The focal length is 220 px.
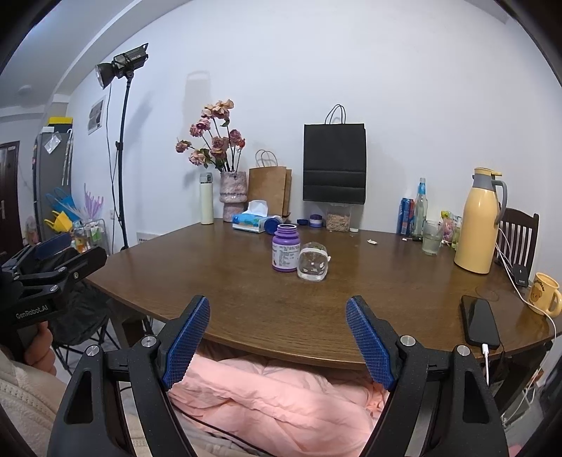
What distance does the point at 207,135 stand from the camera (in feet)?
3.316

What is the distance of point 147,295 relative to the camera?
346 mm

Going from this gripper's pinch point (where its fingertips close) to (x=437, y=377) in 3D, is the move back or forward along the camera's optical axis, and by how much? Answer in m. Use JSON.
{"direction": "back", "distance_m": 0.076}

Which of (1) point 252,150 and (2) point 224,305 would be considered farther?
(1) point 252,150

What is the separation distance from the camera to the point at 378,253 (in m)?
0.624

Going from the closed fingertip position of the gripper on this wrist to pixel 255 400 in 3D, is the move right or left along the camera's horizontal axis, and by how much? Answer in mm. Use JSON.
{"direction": "left", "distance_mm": 26}

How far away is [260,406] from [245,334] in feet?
0.345

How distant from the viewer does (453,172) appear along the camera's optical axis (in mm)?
723

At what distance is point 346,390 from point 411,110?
3.481 ft

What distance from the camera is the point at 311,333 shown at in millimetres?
282

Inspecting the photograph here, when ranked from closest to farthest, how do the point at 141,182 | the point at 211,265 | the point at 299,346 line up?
the point at 299,346, the point at 211,265, the point at 141,182

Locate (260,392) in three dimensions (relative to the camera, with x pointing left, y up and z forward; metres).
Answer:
(0.021, -0.177, 0.203)

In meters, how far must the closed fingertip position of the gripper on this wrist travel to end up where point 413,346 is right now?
0.083

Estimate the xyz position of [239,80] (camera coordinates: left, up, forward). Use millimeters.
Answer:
(205, 836, 903)

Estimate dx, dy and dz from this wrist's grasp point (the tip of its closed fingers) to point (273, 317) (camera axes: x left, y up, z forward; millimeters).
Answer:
(7, -85, 189)

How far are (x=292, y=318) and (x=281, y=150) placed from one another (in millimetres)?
831

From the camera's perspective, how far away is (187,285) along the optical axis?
40.2 cm

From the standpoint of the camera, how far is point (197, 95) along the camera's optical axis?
0.988 meters

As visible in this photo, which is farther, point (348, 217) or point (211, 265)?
point (348, 217)

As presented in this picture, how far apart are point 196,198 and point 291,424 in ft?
3.857

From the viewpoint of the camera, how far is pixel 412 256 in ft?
1.928

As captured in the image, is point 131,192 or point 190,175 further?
point 131,192

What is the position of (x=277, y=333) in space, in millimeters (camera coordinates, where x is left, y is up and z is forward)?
(0, -132, 282)

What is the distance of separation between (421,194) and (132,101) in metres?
1.983

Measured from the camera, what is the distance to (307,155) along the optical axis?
82.1 centimetres

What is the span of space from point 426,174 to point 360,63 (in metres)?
0.613

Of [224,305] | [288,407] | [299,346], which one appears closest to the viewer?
[288,407]
